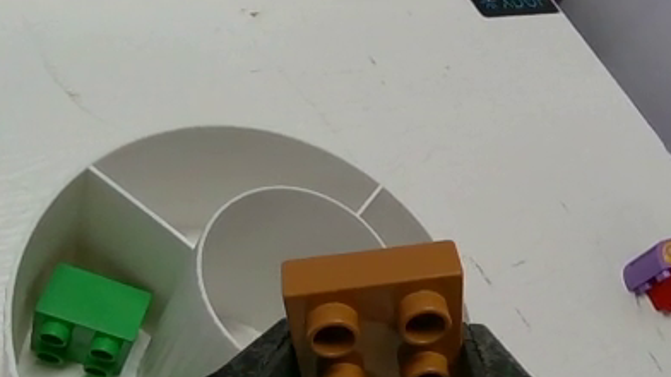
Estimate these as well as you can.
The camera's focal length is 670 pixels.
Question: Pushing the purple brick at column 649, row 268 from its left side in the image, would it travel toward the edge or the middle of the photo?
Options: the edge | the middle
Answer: the edge

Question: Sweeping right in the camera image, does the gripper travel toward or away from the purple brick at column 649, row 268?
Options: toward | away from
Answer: toward

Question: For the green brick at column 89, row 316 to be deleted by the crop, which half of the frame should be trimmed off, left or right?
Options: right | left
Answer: left

